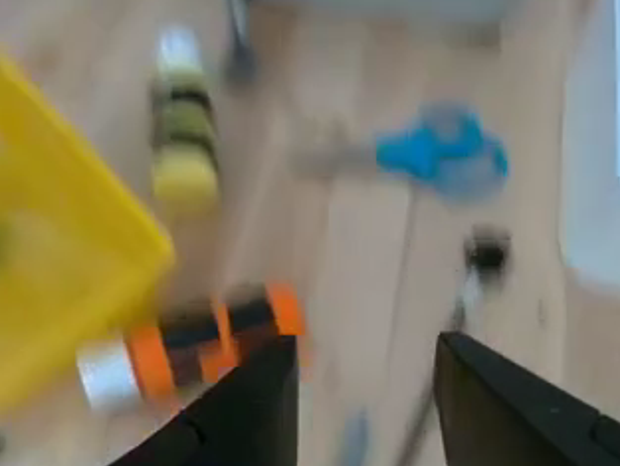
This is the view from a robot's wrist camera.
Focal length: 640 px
1. I'd like to know which is nearer the camera: the orange bottle near (183, 346) or the spot at (32, 234).
The orange bottle near (183, 346) is in front.
2. How far away from the viewer does the spot at (266, 225) sit?
Looks like 34.8 cm.
3. Estimate the distance between the camera and the spot at (117, 56).
The spot at (117, 56) sits about 39.9 cm away.
4. the spot at (86, 363) or the spot at (46, 163) nearer to camera
I'd say the spot at (86, 363).
5. How far would I have to move to get from the spot at (117, 56) to the orange bottle near (183, 346) in a straight line?
Somewhere around 20.9 cm.
6. How far is the spot at (615, 187) from me, looking through this camera?
I'd estimate 28.5 cm.
